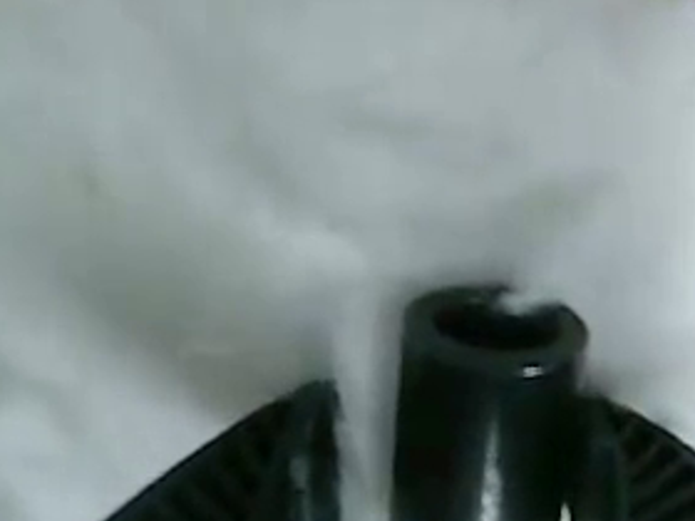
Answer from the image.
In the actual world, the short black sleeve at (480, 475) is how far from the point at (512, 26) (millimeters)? About 49 millimeters
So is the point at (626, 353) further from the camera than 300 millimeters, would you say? No
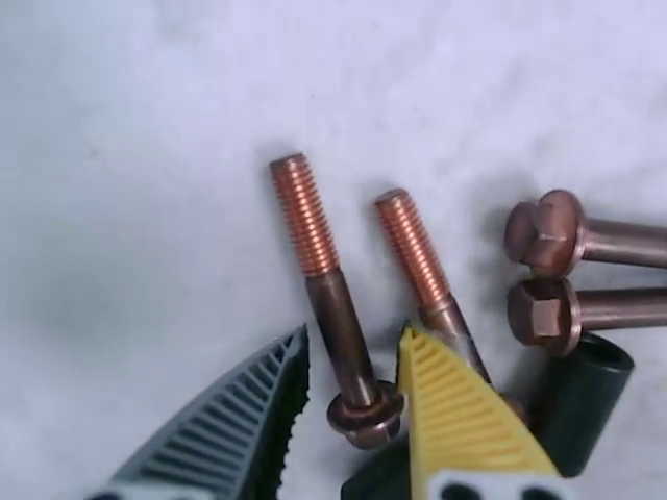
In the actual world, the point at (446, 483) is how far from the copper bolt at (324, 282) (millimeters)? About 57 millimeters
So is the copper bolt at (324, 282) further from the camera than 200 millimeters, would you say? No
